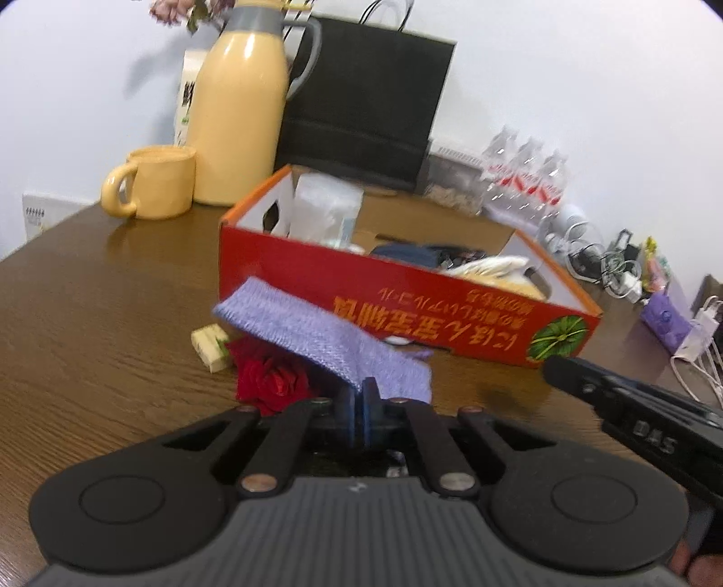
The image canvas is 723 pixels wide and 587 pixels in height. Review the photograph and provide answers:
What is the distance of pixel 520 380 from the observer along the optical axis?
261 mm

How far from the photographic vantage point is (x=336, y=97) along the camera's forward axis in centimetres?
48.3

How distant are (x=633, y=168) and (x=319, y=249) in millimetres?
825

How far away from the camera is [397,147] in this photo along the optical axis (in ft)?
1.681

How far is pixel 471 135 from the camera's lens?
59.1cm

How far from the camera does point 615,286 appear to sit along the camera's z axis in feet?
1.991

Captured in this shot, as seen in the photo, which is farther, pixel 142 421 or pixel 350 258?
pixel 350 258

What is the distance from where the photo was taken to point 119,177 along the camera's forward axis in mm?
288

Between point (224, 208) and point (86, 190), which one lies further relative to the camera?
point (86, 190)

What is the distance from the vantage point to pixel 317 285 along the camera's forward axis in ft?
0.764

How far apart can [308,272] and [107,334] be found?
0.155 meters

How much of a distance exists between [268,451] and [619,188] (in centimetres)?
88.9

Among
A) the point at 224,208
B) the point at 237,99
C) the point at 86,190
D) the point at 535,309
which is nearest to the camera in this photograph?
the point at 535,309

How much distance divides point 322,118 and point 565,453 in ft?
1.854

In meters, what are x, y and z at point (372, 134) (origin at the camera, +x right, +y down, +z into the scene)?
(0.022, -0.274, 0.508)

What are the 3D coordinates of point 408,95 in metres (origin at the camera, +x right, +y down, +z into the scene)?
(0.079, -0.332, 0.468)

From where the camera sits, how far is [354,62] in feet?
1.481

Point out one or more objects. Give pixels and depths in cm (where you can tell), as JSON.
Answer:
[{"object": "yellow mug", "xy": [158, 185], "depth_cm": 33.6}, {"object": "red cardboard box", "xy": [407, 298], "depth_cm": 23.8}, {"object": "black paper bag", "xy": [362, 104], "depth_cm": 48.5}, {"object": "pale yellow packet", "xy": [209, 346], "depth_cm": 19.6}, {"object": "brown table", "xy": [113, 316], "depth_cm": 20.6}, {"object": "purple knitted cloth", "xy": [312, 332]}]
